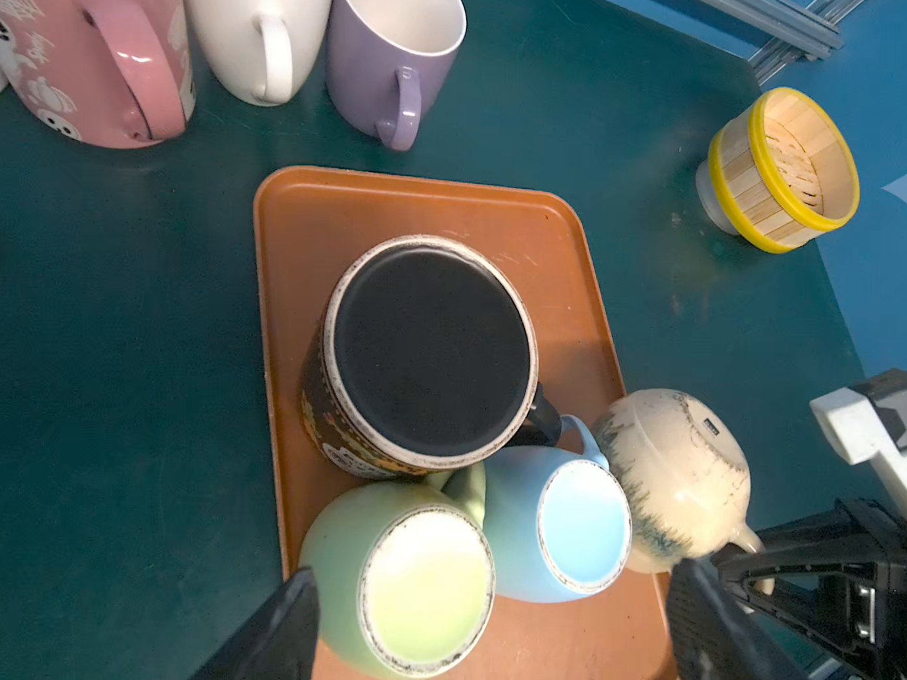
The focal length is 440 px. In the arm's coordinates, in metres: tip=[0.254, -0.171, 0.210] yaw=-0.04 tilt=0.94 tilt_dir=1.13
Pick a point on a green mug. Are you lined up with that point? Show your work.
Green mug: at (410, 577)
Spot straight below the gripper: (374, 542)
Error right in the image: about 0.014 m
Error up in the image: about -0.012 m
Image right, in the arm's axes = (cos(yaw), sin(yaw)) = (cos(-0.04), sin(-0.04)) = (0.999, -0.040)
Image up, in the arm's axes = (-sin(yaw), cos(yaw)) = (0.040, 0.999)
Move = error right * image right + error up * image up = 0.014 * (0.999, -0.040) + (-0.012) * (0.040, 0.999) = (0.014, -0.013) m
Target = tip + move = (0.254, -0.171) + (0.014, -0.013) = (0.268, -0.184) m
Distance to move = sqrt(0.014^2 + (-0.013)^2) = 0.019 m
Lined up (within 0.02 m)? 0.019 < 0.02, so yes
